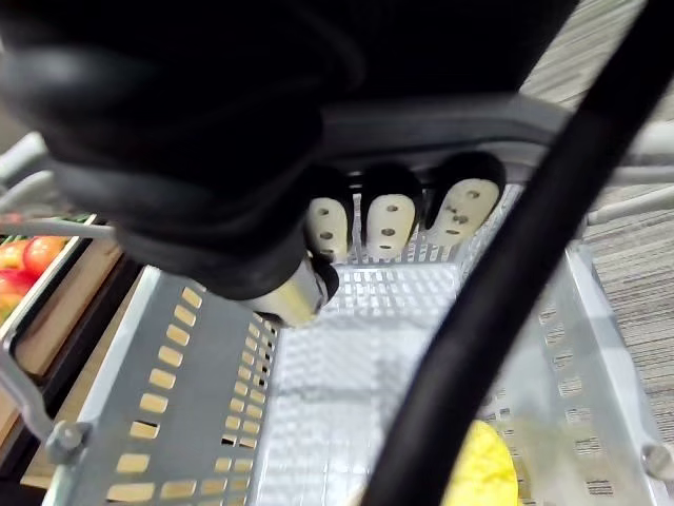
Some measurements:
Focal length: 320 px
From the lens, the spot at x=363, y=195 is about 8.3 centimetres away.
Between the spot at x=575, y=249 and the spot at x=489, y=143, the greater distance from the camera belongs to the spot at x=575, y=249.
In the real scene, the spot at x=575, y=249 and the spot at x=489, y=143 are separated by 12.0 centimetres, point to point.
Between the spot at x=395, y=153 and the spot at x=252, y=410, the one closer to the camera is the spot at x=395, y=153.
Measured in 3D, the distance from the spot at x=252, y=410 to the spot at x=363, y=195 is 26.0 centimetres.
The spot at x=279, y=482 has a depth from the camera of 28.1 centimetres.
